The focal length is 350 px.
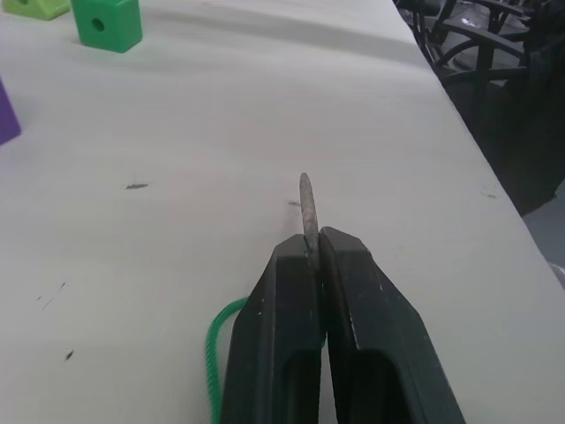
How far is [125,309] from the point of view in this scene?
0.313ft

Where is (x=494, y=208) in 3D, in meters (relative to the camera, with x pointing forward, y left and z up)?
(0.157, -0.097, 0.001)

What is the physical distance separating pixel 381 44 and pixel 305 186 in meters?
0.241

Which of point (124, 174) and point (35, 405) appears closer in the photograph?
point (35, 405)

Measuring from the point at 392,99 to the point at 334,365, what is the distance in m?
0.197

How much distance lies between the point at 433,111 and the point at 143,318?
20.7 cm

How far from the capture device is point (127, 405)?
0.255 ft

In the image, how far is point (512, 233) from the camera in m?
0.145

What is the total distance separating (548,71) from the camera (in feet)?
2.537

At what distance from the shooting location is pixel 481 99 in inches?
33.59

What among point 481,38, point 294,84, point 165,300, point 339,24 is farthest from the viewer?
point 481,38

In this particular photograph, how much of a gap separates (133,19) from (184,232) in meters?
0.171

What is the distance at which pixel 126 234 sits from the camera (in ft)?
0.376

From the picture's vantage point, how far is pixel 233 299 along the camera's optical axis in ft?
0.334

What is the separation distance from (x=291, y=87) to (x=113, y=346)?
176 mm

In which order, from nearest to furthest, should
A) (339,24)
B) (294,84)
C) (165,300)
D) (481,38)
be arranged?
1. (165,300)
2. (294,84)
3. (339,24)
4. (481,38)

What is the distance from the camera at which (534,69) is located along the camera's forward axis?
77.9cm

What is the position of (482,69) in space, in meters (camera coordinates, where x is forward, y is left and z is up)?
(0.839, -0.487, 0.341)

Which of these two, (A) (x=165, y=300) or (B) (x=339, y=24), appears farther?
(B) (x=339, y=24)

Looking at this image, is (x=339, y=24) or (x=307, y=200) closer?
(x=307, y=200)

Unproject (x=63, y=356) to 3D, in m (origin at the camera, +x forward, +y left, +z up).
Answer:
(0.084, 0.054, -0.036)

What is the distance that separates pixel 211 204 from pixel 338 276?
2.80 inches

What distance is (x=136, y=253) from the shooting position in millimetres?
109
